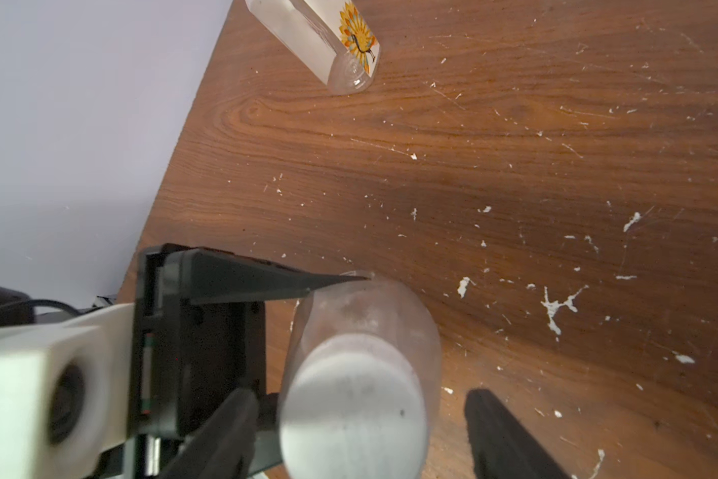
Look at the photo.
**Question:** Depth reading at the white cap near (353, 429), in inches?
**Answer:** 3.3 inches

